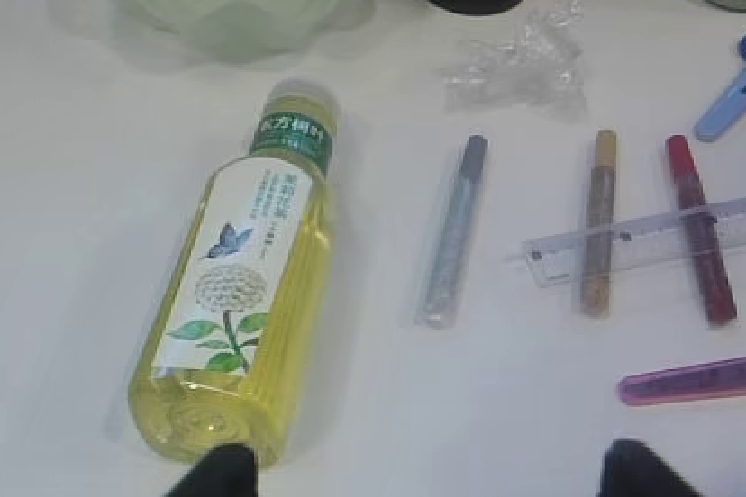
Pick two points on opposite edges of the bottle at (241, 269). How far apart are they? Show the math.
Real size ≈ 6.4 cm
Opposite edges: (183, 252), (321, 293)
Apparent size = √((321 − 183)² + (293 − 252)²) = 144 px
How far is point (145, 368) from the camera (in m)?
0.348
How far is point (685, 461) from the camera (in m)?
0.397
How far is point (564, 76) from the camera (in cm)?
55.8
